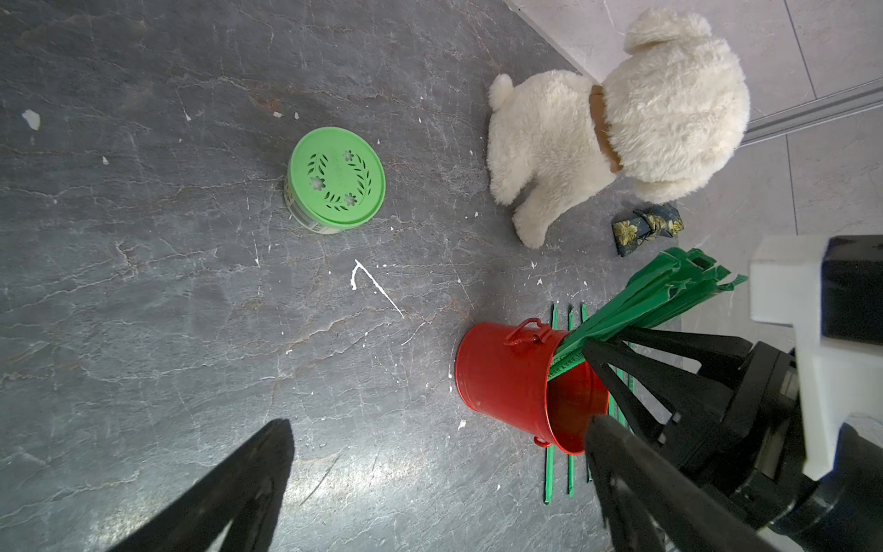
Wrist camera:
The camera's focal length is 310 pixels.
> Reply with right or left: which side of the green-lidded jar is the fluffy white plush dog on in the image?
right
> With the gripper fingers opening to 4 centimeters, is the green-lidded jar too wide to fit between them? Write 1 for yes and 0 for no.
1
